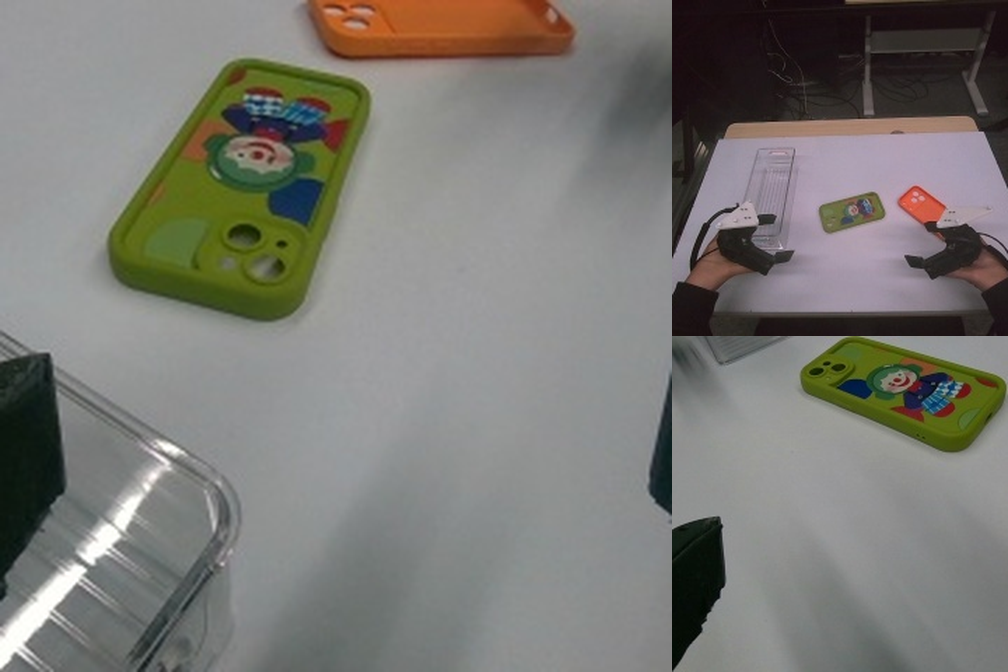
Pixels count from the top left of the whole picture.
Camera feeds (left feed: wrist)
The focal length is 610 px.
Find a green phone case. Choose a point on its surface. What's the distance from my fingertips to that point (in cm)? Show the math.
Where the fingertips would meet: at (353, 376), depth ≈ 11.4 cm
Green phone case: at (251, 191), depth ≈ 24.5 cm
Ahead = object depth - fingertip depth = 24.5 - 11.4 = 13.1 cm
Right of the fingertips ≈ -3.0 cm
Down from the fingertips ≈ -6.6 cm
Straight-line distance = √(ahead² + right² + down²) = √(13.1² + (-3.0)² + (-6.6)²) = 15.0 cm
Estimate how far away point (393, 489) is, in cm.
18.3
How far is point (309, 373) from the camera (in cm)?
20.6
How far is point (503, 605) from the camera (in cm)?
16.5
